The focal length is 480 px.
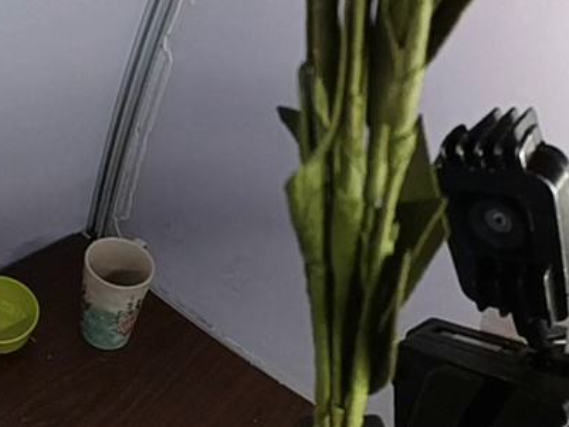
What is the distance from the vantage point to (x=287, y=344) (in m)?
0.74

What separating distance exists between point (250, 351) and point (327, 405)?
2.427 ft

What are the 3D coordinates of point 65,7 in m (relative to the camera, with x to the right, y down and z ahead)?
(-0.277, -0.249, 0.516)

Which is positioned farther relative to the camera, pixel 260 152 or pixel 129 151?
pixel 129 151

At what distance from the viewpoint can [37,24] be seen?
49.3cm

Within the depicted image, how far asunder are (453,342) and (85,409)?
20.82 inches

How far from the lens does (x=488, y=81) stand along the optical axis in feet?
1.65

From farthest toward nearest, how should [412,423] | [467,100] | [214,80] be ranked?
[214,80]
[467,100]
[412,423]

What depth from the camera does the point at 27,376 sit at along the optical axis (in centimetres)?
53.2

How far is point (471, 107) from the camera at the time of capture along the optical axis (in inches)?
20.53

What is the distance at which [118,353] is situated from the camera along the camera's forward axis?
629 millimetres

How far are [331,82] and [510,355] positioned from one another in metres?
0.12

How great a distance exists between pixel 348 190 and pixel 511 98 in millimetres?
522

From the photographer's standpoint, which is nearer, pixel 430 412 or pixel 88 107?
pixel 430 412

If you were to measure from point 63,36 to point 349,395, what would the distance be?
60.9 centimetres

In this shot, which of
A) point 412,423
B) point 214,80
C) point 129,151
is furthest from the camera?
point 129,151

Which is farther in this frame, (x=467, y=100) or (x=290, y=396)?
(x=290, y=396)

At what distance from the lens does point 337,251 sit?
0.06 metres

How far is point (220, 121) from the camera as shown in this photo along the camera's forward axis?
67.4cm

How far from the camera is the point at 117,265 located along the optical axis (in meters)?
0.62

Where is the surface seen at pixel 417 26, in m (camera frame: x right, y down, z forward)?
(0.015, -0.022, 0.052)

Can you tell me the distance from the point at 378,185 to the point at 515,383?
9.9cm

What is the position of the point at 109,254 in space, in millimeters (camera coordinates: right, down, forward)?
(-234, 56, 610)
